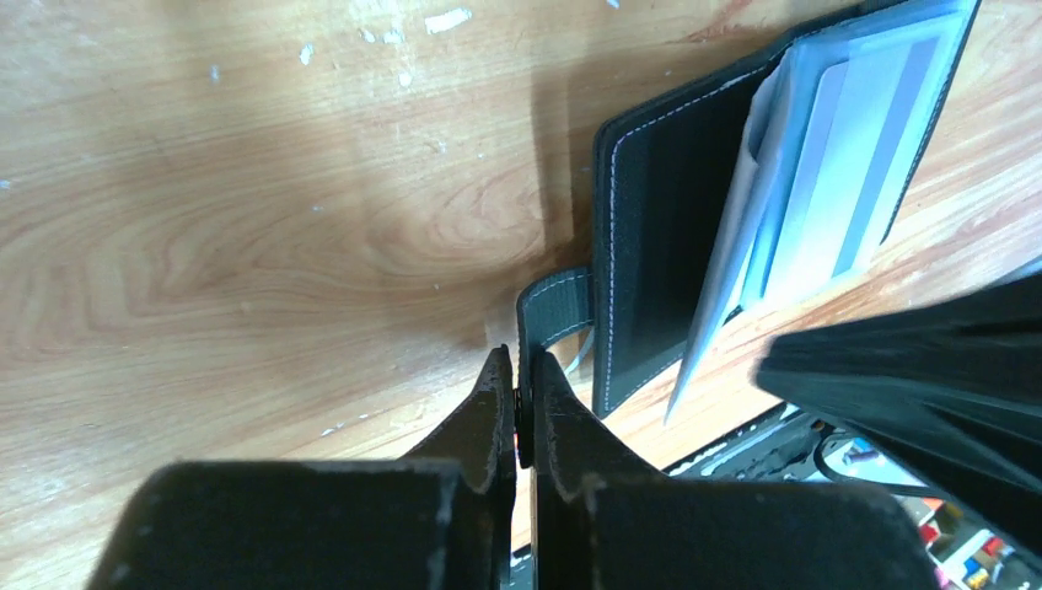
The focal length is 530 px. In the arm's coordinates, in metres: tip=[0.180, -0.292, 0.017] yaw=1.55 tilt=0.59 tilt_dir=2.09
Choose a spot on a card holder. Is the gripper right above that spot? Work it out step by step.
Card holder: at (667, 144)
Spot straight below the gripper: (509, 342)
Gap right in the image ~ 0.039 m
Gap up in the image ~ 0.057 m
Image right, in the arm's axes = (cos(yaw), sin(yaw)) = (cos(1.55), sin(1.55)) = (0.021, 1.000)
Image up, in the arm's axes = (-sin(yaw), cos(yaw)) = (-1.000, 0.021)
Move = gap right * image right + gap up * image up = 0.039 * (0.021, 1.000) + 0.057 * (-1.000, 0.021) = (-0.056, 0.040) m
Goal = tip + move = (0.180, -0.292) + (-0.056, 0.040) = (0.124, -0.252) m
Distance to move = sqrt((-0.056)**2 + 0.040**2) = 0.069 m
Lined up (within 0.02 m)? 0.069 >= 0.02, so no
